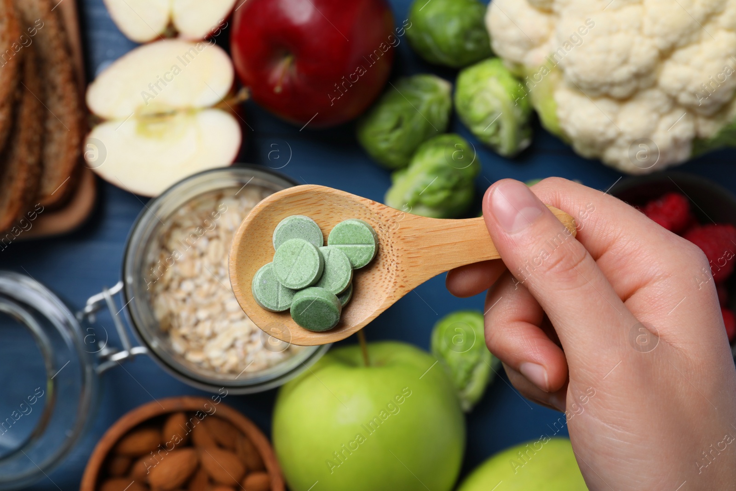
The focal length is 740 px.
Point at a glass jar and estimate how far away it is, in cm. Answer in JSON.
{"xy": [142, 283], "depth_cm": 27.0}
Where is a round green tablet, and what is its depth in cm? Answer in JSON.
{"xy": [297, 263], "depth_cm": 20.9}
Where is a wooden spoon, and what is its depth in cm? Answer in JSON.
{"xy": [371, 282], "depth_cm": 21.9}
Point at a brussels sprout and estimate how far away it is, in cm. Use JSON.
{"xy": [464, 354], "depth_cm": 28.3}
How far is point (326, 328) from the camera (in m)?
0.21
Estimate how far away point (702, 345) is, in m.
0.21
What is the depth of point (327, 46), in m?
0.26
